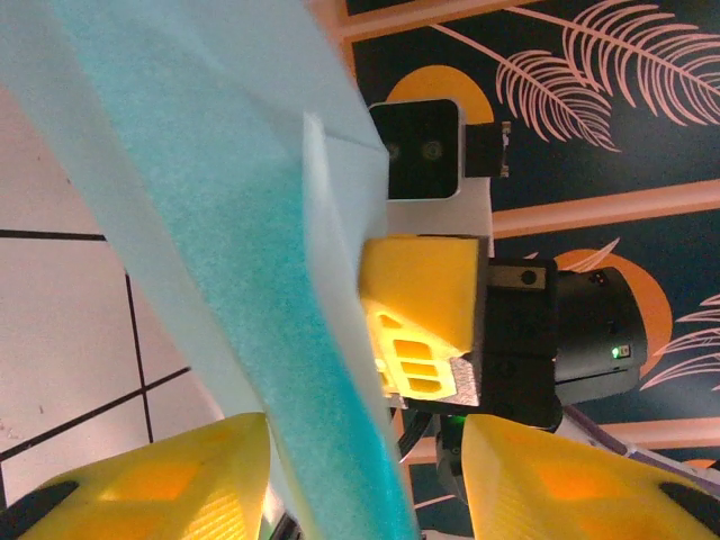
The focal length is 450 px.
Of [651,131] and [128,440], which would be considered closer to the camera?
[128,440]

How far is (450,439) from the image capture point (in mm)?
261

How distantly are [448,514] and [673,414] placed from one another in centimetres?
37.5

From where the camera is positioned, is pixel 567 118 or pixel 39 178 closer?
pixel 39 178

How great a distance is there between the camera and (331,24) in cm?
73.3

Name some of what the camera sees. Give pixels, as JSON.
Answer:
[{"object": "paper", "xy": [236, 259]}]

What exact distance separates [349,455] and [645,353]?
0.207m

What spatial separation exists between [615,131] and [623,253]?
0.185 meters

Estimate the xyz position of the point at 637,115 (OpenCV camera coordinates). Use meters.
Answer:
(0.416, -0.234, 0.656)

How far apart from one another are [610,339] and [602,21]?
64.7cm

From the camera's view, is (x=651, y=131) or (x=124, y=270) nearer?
(x=124, y=270)

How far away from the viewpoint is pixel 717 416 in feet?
2.108

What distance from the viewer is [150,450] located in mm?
73

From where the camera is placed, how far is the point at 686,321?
25.56 inches

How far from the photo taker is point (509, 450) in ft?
0.240

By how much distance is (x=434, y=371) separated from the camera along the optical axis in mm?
130

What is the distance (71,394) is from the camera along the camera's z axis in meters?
0.235

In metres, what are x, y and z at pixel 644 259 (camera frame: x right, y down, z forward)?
(0.427, -0.020, 0.659)
